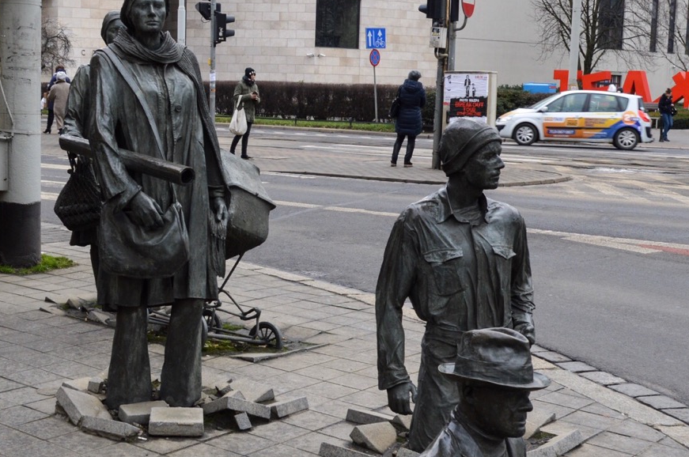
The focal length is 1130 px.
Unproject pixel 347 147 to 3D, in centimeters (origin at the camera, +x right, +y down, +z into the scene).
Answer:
(7, -212, 2963)

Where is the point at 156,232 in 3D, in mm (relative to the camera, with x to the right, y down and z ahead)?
(-868, 20, 5149)

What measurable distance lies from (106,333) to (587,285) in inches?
189

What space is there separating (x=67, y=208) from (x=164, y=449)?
4.15 ft

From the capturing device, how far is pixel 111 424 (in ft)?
17.1

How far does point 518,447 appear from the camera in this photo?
11.7 feet

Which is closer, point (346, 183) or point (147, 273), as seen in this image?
point (147, 273)

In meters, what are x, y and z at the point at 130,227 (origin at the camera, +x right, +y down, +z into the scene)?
(-0.98, -0.01, 5.11)

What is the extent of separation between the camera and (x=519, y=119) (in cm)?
3339

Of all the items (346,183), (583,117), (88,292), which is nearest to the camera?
(88,292)

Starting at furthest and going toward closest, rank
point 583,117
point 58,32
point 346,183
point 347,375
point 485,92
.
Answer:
point 58,32 > point 583,117 > point 485,92 > point 346,183 > point 347,375

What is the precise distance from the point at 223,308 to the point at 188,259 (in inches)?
118

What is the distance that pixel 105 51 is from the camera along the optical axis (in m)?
5.28

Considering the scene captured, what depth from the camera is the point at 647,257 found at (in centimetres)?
1200

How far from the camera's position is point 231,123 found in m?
21.3

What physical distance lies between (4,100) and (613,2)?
53862 mm

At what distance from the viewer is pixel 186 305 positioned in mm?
5436

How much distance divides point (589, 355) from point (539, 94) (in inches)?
1641

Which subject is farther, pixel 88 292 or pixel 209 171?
pixel 88 292

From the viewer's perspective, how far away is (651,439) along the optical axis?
579cm

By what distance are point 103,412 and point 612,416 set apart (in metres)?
2.72

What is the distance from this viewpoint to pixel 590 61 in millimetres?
56343
